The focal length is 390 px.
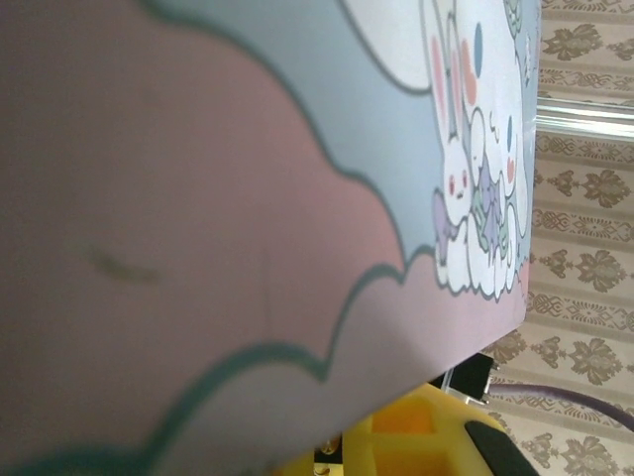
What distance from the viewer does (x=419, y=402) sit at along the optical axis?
71 millimetres

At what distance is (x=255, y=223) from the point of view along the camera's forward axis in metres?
0.044

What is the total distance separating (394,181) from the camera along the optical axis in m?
0.061

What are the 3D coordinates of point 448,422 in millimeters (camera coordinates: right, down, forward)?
(21, 31, 64)

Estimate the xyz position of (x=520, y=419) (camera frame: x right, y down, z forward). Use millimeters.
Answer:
(299, 270, 570)

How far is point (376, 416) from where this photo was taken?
6.8 centimetres

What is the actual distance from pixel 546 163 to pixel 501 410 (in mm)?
416

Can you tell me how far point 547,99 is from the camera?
657 mm

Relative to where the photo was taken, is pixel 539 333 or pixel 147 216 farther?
pixel 539 333

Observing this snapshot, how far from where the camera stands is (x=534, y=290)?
24.18 inches

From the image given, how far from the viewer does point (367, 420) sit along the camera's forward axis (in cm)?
6.3

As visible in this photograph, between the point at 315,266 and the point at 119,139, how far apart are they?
0.088 feet

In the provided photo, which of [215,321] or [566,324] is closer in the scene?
[215,321]

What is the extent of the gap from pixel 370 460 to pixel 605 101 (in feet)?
2.584

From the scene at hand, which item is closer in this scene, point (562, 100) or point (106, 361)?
point (106, 361)

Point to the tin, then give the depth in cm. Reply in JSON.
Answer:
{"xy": [249, 198], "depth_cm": 4.3}

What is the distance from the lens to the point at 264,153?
1.71 inches

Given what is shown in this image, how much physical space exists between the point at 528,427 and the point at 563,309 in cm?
18.7
